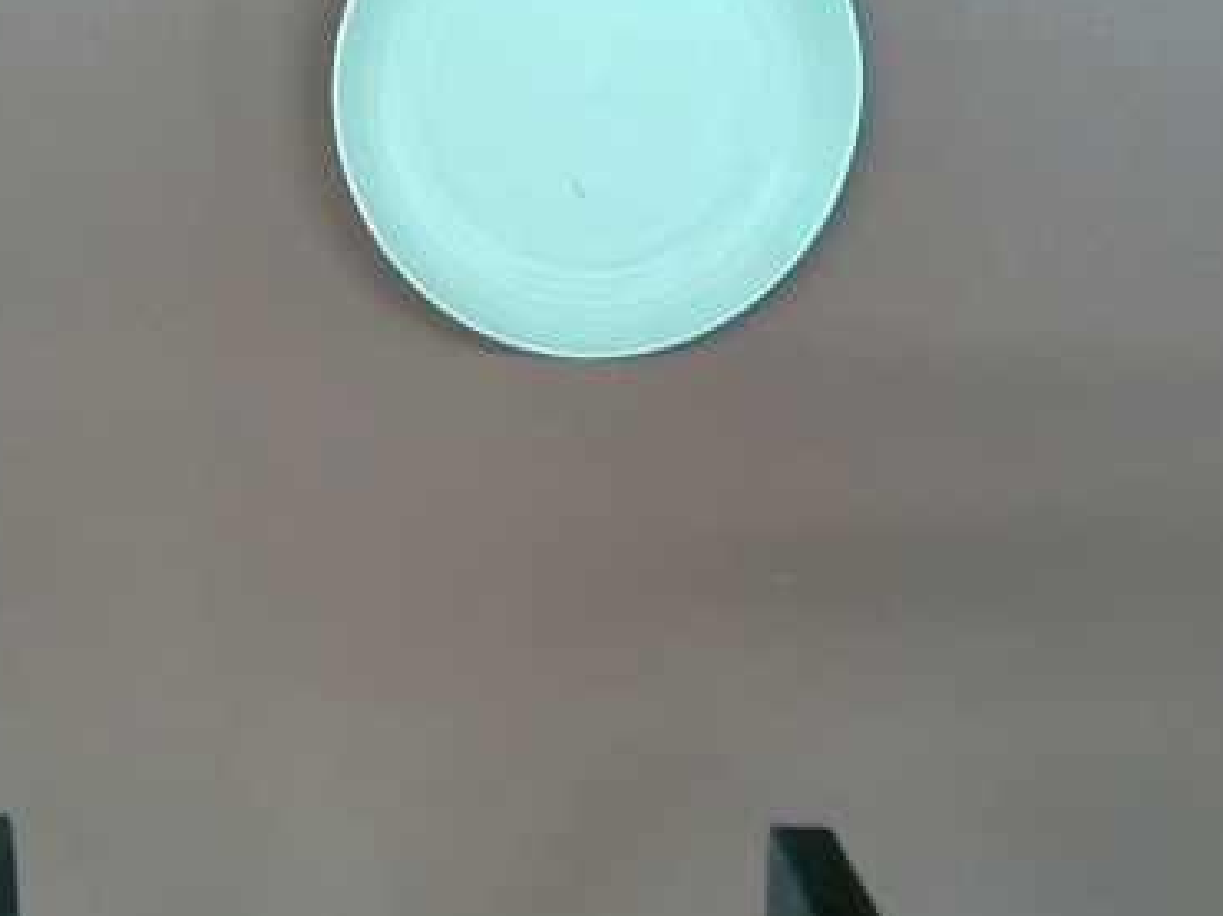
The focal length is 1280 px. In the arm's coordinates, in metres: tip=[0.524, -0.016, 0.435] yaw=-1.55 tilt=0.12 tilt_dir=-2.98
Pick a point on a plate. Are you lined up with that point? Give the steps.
Plate: at (599, 51)
Spot straight below the gripper: (436, 305)
Error right in the picture ≈ 0.072 m
Error up in the picture ≈ 0.109 m
Picture right, in the arm's axes = (cos(yaw), sin(yaw)) = (cos(-1.55), sin(-1.55)) = (0.021, -1.000)
Picture up, in the arm's axes = (-sin(yaw), cos(yaw)) = (1.000, 0.021)
Move = error right × picture right + error up × picture up = 0.072 × (0.021, -1.000) + 0.109 × (1.000, 0.021) = (0.111, -0.070) m
Goal = tip + move = (0.524, -0.016) + (0.111, -0.070) = (0.635, -0.086) m
Length of the move = √(0.111² + (-0.070)²) = 0.131 m
Lined up (within 0.02 m)? 0.131 ≥ 0.02, so no
